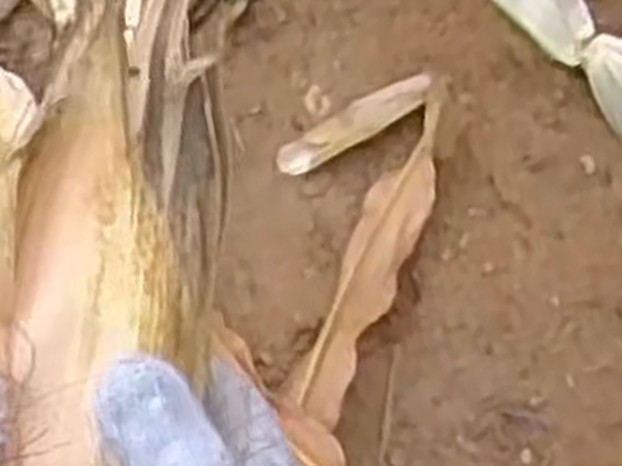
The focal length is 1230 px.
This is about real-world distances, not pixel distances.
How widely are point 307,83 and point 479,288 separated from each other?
0.793 ft

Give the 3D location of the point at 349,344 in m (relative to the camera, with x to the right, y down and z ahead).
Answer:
(0.025, 0.079, 0.908)

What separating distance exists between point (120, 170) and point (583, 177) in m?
0.683

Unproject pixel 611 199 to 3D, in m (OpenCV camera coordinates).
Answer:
(0.223, -0.027, 0.994)

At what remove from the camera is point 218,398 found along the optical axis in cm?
39.1

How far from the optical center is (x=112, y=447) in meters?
0.324

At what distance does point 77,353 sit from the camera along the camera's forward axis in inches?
13.90

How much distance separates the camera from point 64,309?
1.158 feet

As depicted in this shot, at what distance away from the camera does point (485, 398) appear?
94.8 centimetres

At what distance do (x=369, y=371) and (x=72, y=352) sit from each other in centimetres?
62.1

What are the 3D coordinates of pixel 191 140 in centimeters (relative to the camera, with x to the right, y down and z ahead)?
(-3.6, -2.8, 37.2)

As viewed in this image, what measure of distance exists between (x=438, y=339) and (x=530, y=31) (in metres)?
0.305

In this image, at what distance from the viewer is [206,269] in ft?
1.225

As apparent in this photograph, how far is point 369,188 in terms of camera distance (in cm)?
101.5

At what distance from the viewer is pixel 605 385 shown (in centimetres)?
92.4

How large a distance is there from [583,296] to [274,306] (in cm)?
22.8

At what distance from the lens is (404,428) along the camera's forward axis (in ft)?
3.095
